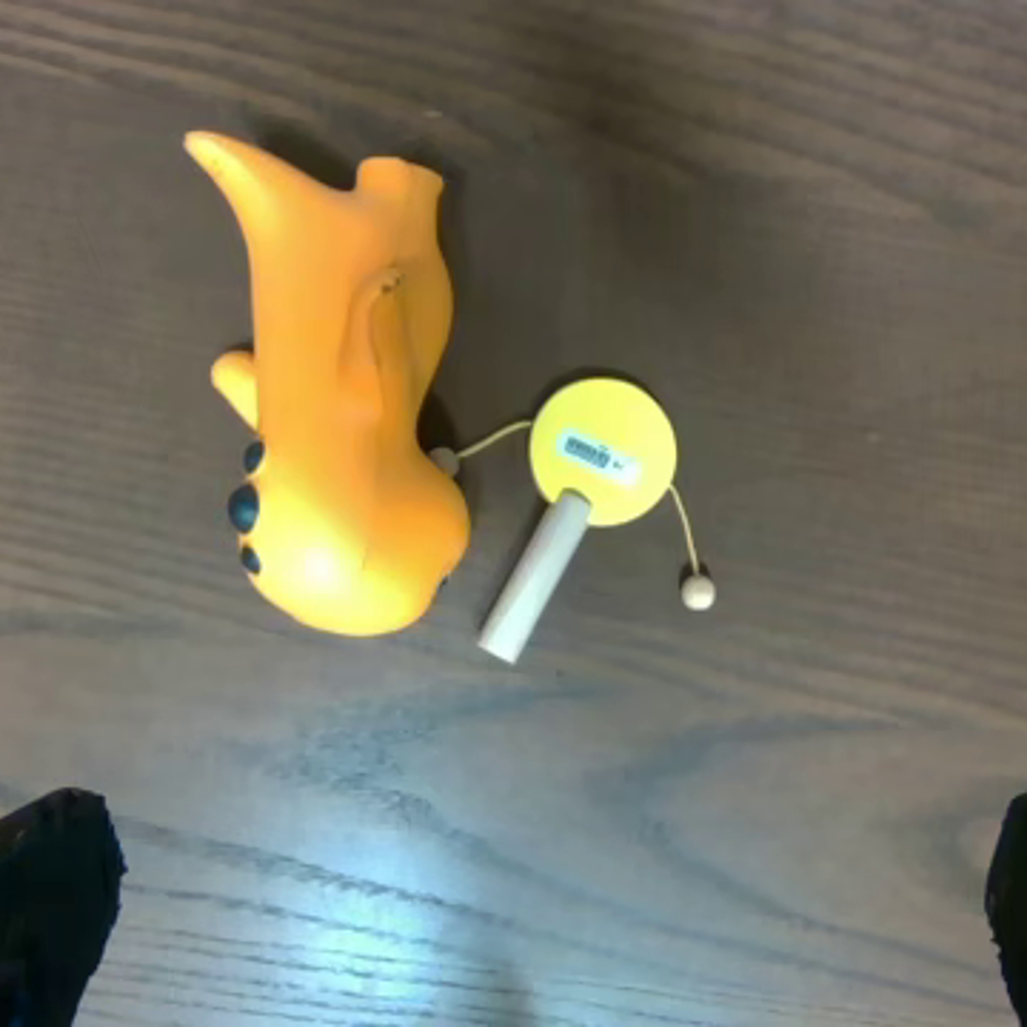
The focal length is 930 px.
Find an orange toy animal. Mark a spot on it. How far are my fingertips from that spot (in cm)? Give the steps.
Where the fingertips would meet: at (531, 842), depth ≈ 9.5 cm
Orange toy animal: at (346, 509), depth ≈ 25.2 cm
Forward = object depth - fingertip depth = 25.2 - 9.5 = 15.7 cm
Right of the fingertips ≈ -5.2 cm
Down from the fingertips ≈ -3.5 cm
Straight-line distance = √(forward² + right² + down²) = √(15.7² + (-5.2)² + (-3.5)²) = 16.9 cm
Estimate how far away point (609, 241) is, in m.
0.33
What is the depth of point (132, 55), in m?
0.32
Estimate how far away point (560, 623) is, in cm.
31.8
